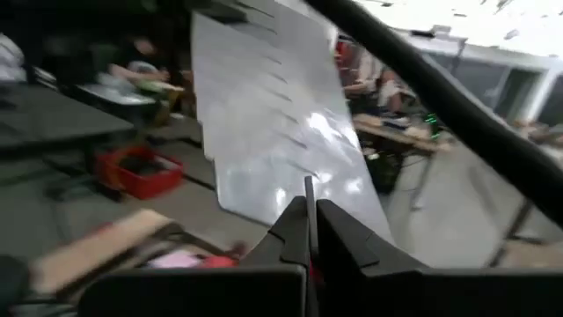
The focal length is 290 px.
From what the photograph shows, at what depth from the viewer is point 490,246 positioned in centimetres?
264.2

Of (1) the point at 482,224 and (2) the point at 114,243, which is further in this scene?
(1) the point at 482,224

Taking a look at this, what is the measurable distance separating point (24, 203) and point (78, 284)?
73.29 inches

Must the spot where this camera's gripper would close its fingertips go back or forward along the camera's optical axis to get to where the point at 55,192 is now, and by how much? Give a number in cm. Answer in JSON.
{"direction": "forward", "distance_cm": 190.8}

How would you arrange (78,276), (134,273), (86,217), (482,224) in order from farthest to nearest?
1. (482,224)
2. (86,217)
3. (78,276)
4. (134,273)

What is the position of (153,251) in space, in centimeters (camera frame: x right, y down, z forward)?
(-33.1, 22.7, 69.7)

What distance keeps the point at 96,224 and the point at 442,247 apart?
2.70 metres

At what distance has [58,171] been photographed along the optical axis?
231.3 cm

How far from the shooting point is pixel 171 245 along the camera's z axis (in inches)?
28.73

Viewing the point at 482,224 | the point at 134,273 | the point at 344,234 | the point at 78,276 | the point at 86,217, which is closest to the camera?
the point at 134,273

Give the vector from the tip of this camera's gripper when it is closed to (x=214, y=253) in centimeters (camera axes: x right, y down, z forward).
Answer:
(-19.9, 22.2, 62.0)

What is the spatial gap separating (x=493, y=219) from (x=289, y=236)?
395.4cm

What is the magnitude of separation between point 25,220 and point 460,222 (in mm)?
3688

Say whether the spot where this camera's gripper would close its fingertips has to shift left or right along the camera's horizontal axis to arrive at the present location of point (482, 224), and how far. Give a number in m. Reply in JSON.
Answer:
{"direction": "right", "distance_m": 2.085}

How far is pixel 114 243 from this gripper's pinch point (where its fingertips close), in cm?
75.9

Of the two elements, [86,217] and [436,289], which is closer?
[436,289]

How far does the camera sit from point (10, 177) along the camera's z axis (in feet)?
6.95

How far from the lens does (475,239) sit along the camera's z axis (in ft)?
8.94

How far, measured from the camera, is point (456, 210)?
321.5 cm

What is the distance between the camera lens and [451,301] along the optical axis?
0.04 m

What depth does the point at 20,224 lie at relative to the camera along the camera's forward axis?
1.71 metres

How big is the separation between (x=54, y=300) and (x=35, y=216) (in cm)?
174.9

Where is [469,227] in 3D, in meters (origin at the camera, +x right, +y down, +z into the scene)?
(1.887, 0.707, 2.925)

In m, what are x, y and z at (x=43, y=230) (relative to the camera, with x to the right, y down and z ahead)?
(-1.480, 0.429, 1.705)

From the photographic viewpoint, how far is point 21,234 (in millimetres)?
1638

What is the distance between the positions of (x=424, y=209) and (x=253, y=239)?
199.8 cm

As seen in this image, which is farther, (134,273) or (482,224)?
(482,224)
